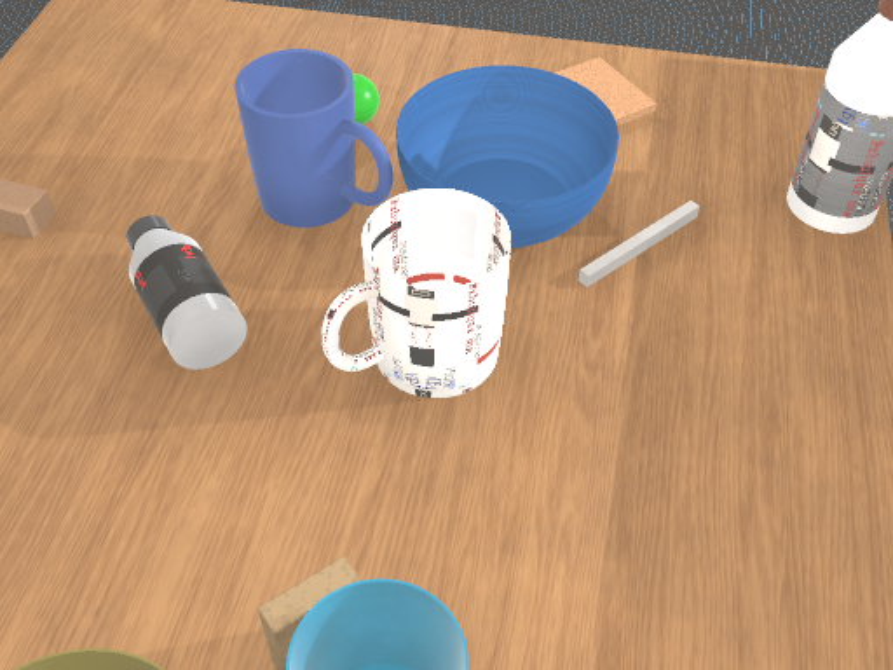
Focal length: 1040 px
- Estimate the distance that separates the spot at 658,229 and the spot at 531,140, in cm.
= 12
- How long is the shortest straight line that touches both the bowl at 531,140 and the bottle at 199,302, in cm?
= 14
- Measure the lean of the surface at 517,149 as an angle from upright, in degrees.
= 46
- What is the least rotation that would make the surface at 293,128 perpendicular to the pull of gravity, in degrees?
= 89
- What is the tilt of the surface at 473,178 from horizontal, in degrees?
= 0
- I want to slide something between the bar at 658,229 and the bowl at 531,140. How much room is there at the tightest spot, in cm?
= 3
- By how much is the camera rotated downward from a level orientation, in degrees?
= 48
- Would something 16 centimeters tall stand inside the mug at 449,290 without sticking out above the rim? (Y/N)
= N.
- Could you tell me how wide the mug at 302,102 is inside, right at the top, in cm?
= 7
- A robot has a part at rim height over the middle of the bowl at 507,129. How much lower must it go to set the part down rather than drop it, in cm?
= 6
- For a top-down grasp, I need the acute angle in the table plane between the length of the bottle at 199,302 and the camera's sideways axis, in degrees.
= 60
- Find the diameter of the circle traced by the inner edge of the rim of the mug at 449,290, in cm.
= 8
